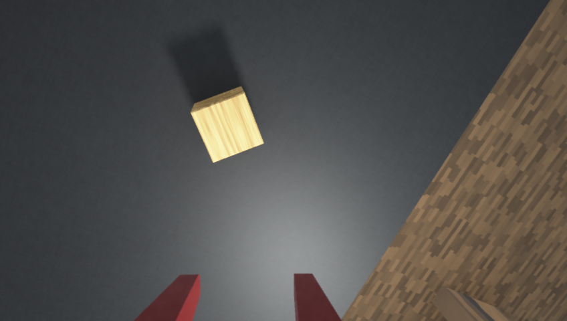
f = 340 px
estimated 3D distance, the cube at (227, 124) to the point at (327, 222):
19 centimetres
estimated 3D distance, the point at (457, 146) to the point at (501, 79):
26 centimetres
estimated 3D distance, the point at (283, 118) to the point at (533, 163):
130 centimetres
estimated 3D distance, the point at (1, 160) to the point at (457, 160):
125 centimetres
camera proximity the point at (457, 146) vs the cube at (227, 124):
the cube at (227, 124)
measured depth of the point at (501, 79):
113 centimetres
